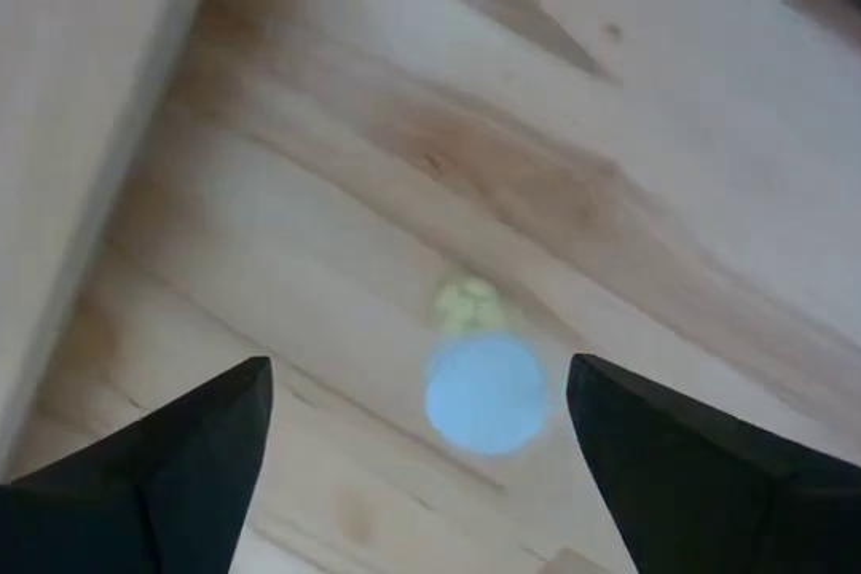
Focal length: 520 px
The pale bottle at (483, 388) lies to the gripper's right.
